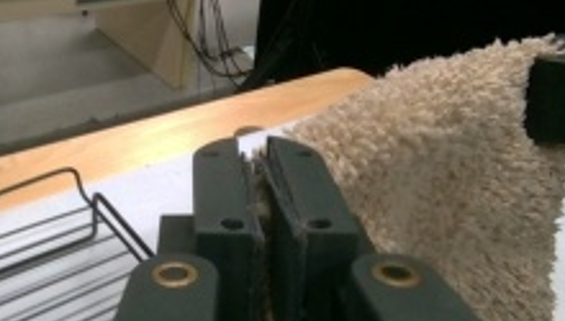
- the point at (514, 178) camera depth: 0.172 m.
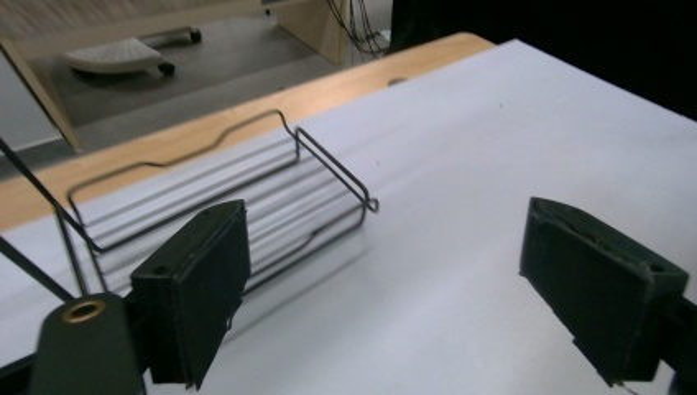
- the point at (323, 86) camera depth: 0.520 m.
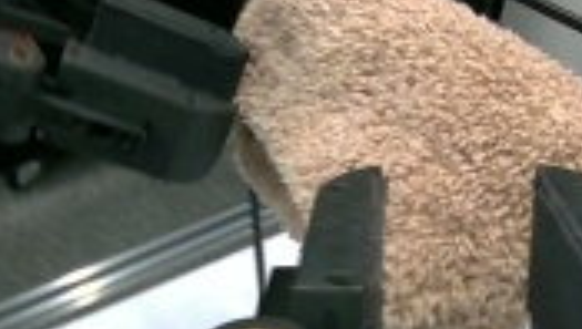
- the point at (88, 304) camera depth: 1.360 m.
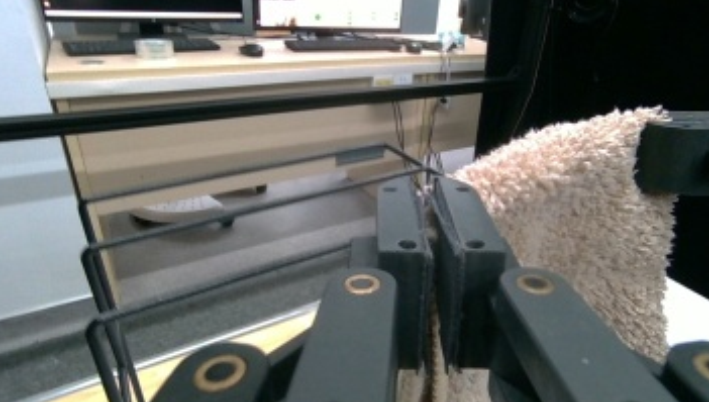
- the point at (162, 110) camera depth: 0.949 m.
